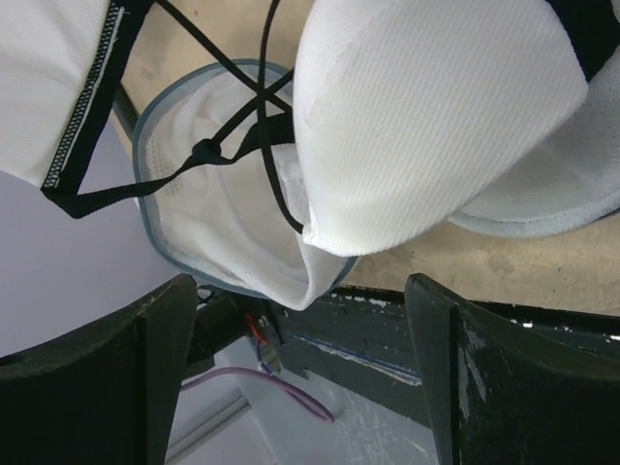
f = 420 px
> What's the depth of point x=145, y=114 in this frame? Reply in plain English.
It's 282 millimetres away.
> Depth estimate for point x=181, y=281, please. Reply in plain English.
It's roughly 135 millimetres from the lens.
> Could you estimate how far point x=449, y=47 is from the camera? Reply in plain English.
Estimated at 121 millimetres.
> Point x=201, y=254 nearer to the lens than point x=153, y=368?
No
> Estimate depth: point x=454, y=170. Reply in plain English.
That's 125 millimetres.
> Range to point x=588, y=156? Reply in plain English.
Roughly 154 millimetres.
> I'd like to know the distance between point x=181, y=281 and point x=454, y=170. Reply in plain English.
Straight line: 91 millimetres.
